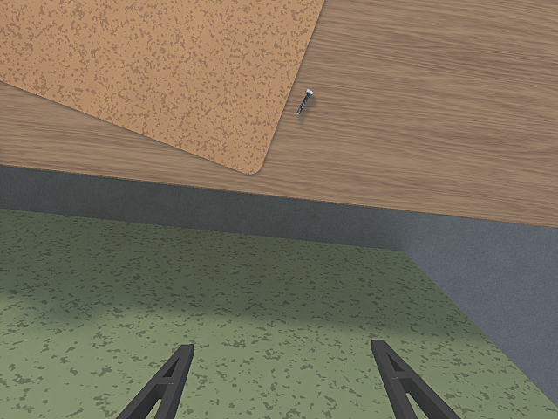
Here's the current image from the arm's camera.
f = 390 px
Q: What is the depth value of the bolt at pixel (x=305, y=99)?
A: 42.2 cm
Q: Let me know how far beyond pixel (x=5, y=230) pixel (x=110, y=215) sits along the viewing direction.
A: 17.2 cm
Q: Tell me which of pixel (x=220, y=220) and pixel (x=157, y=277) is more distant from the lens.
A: Pixel (x=220, y=220)
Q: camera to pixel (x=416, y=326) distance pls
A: 72.5 cm
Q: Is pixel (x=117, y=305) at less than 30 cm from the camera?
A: No
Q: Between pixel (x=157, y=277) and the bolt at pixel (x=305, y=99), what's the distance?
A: 52.7 cm
